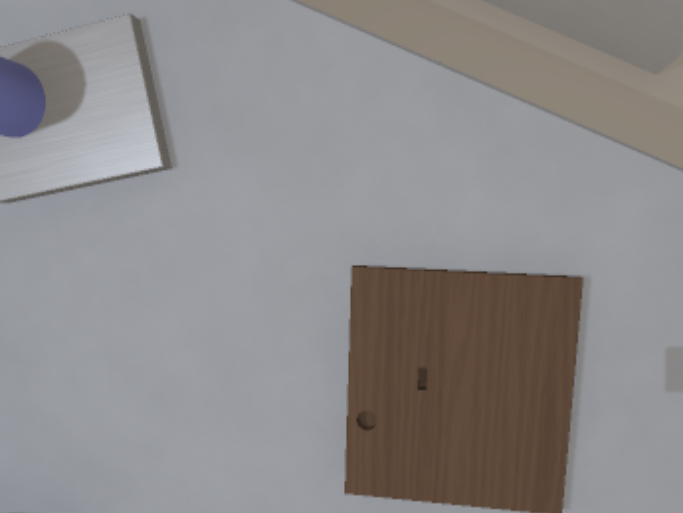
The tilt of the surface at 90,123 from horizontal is 0°.
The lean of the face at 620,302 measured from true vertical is 90°.
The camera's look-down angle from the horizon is 77°.
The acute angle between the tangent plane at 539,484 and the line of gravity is 90°.
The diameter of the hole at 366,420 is 1 cm.
